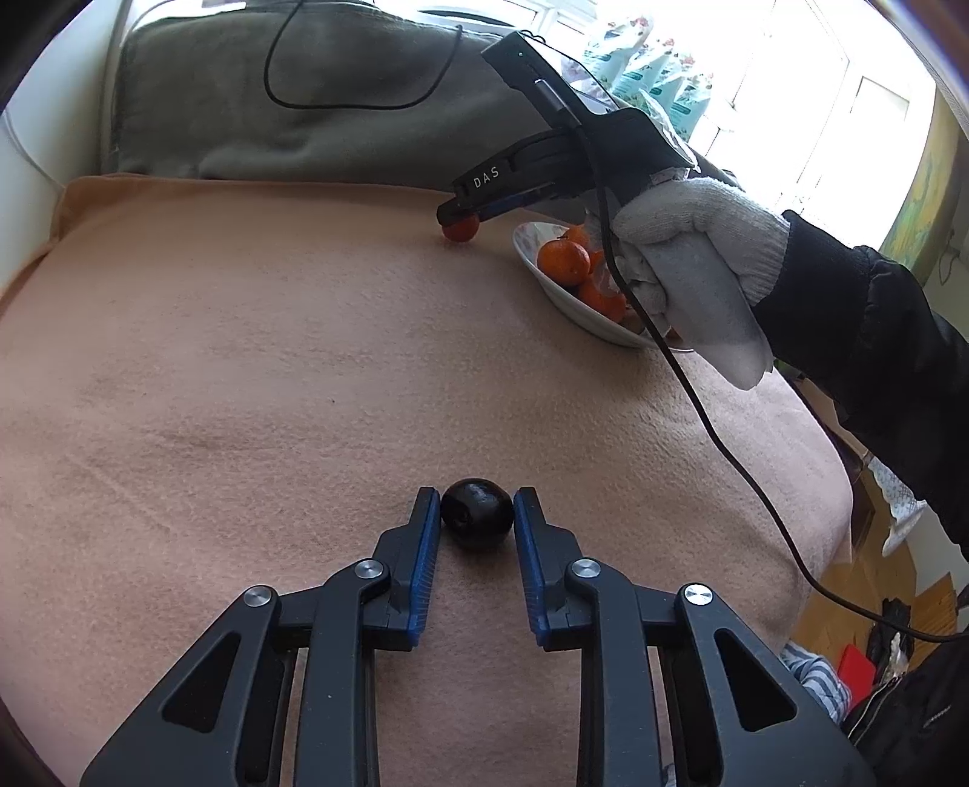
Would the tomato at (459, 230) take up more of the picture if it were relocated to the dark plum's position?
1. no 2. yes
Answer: 2.
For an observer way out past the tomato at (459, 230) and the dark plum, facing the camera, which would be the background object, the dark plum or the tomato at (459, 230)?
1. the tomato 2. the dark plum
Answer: 2.
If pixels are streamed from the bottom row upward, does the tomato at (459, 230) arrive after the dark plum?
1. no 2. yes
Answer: 2.
